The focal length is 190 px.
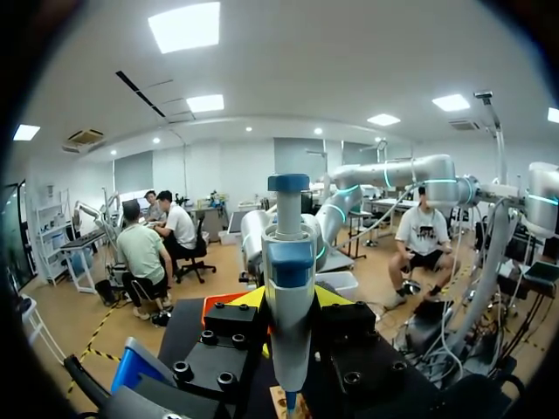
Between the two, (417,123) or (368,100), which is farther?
(417,123)

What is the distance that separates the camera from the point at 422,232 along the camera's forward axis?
1.408m

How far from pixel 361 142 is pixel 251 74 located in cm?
518.2

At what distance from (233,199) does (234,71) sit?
3786 mm

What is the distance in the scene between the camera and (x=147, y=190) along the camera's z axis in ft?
14.003

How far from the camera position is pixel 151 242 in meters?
1.297

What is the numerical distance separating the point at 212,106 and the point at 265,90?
93.5 cm

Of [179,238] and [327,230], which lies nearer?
[327,230]

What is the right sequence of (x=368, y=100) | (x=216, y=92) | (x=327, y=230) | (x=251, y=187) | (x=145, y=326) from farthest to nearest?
(x=251, y=187) > (x=368, y=100) > (x=216, y=92) > (x=145, y=326) > (x=327, y=230)

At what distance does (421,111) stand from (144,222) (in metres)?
5.182

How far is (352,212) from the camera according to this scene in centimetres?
258.2

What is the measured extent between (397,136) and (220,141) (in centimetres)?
530.6

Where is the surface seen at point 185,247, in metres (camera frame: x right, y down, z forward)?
(-1.291, 0.366, 2.069)

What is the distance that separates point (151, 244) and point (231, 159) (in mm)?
4118

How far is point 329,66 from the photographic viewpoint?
1.673m

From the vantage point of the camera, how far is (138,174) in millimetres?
4088

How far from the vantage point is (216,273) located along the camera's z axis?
2.410m

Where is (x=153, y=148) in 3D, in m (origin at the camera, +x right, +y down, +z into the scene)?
(-3.836, -1.989, 3.981)

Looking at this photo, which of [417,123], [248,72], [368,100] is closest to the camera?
[248,72]

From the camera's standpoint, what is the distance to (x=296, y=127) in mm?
4233

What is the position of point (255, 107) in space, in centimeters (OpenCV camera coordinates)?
(-61.2, -209.1, 301.4)

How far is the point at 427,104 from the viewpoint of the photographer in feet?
7.047
